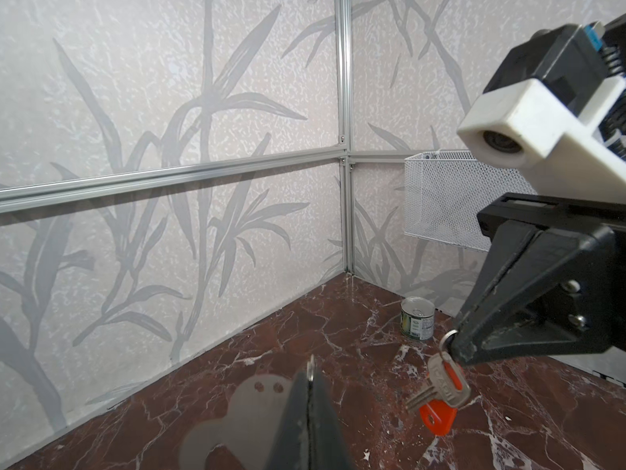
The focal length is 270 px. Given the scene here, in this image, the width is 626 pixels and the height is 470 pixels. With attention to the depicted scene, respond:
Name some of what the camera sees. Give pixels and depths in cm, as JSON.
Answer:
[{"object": "keys", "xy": [441, 390], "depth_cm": 15.3}]

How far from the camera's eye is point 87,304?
0.494 metres

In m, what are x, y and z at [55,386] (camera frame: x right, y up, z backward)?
(-0.466, -0.256, -0.481)

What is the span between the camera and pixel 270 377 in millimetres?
551

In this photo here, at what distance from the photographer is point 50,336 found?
466 millimetres

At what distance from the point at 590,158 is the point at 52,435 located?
77.3 cm

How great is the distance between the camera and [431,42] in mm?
635

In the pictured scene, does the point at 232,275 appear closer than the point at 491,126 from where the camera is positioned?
No

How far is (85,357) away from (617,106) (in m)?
0.741

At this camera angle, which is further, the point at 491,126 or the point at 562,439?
the point at 562,439

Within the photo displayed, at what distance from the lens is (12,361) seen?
1.438 ft

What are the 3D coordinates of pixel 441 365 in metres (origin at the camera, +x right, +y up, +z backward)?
(0.073, -0.069, -0.153)

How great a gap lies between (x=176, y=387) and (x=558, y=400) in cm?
70.3

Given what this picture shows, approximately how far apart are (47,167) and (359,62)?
755 millimetres

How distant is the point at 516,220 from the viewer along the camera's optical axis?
0.539 ft

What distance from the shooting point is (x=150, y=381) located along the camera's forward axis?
0.571 metres

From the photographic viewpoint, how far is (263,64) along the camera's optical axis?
2.124 feet

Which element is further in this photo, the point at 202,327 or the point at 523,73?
the point at 202,327
